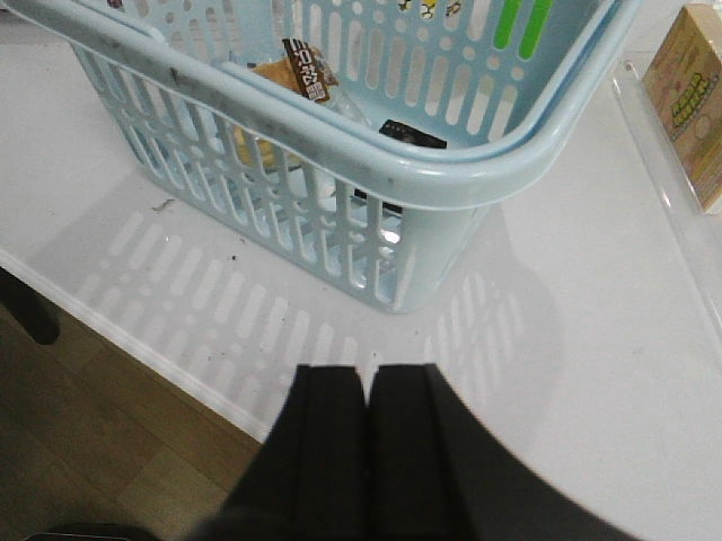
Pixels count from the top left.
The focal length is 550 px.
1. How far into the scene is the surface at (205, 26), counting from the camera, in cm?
Approximately 44.7 cm.
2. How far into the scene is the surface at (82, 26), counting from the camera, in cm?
Approximately 25.8 cm.
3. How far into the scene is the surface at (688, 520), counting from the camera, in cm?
Approximately 32.3 cm.
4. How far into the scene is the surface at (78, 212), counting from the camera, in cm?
Approximately 42.5 cm.
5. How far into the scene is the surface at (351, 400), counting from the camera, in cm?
Approximately 9.9 cm.
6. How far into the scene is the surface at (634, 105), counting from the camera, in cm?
Approximately 51.3 cm.
